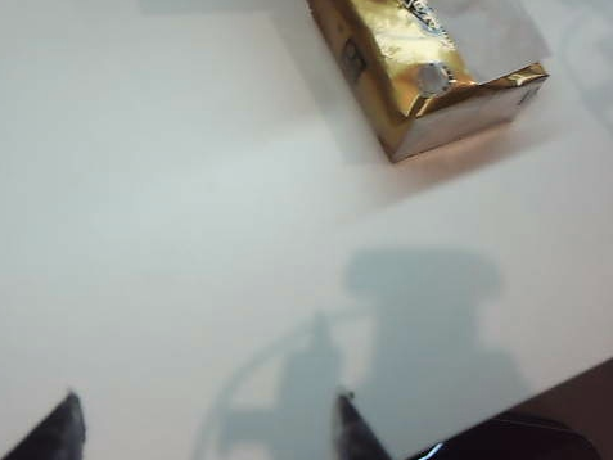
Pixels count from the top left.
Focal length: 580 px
1. If the robot kept only the right half of the image, would the tissue pack seen at (420, 54) still be visible? Return JSON.
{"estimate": "yes"}
2. Suppose you trimmed away the right half of the picture. Would most of the tissue pack seen at (420, 54) remain? Return JSON.
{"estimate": "no"}
